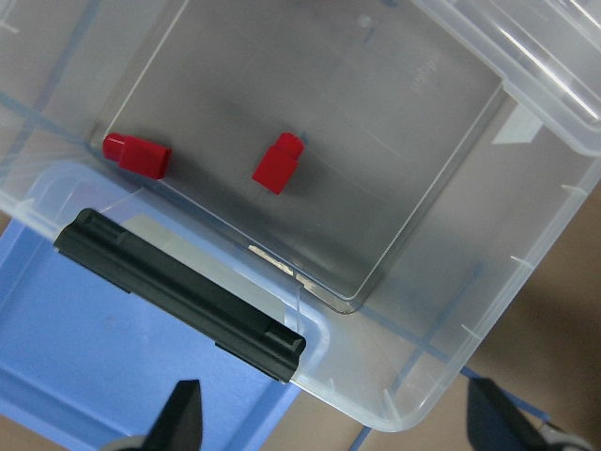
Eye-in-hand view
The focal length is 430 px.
How far is the red block at (143, 157) from where the picture was taken in cm?
About 40.5 cm.
the red block at (143, 157), width
[cm]
About 3.1 cm.
